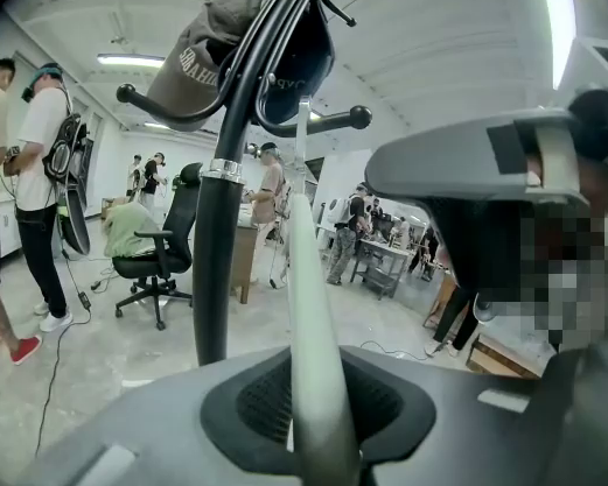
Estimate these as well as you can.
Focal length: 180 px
1. How far is the surface at (x=198, y=238) from where the picture was taken?
(A) 0.2 m
(B) 0.1 m
A
2. What's the distance to the surface at (x=216, y=347) from the camera position? No need to be exact.
0.2 m
3. Find the distance between the surface at (x=242, y=135) and the camera.
(A) 0.4 m
(B) 1.6 m
(C) 0.8 m
(D) 0.2 m
D
4. Which is nearer in depth, the surface at (x=266, y=315) or the surface at (x=187, y=192)?
(A) the surface at (x=266, y=315)
(B) the surface at (x=187, y=192)
B
5. Could you estimate how far the surface at (x=244, y=309) is from the camera?
(A) 0.6 m
(B) 0.9 m
(C) 2.7 m
(D) 1.6 m
D
6. How far apart, point to point, are the surface at (x=242, y=135) and the surface at (x=244, y=309)?
(A) 2.8 m
(B) 1.7 m
B
